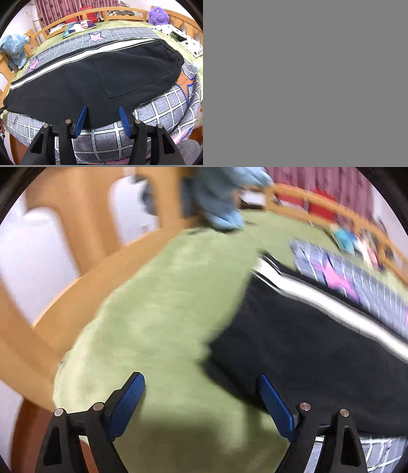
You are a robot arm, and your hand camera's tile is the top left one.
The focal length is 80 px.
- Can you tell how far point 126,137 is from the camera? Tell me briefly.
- About 4 inches from the camera.
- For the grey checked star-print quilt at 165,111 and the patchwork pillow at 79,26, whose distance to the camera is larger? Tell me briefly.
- The more distant is the patchwork pillow.
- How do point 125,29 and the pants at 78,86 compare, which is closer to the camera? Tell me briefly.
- the pants at 78,86
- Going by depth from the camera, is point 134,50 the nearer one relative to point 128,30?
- Yep
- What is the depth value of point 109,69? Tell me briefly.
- Looks like 8 inches.
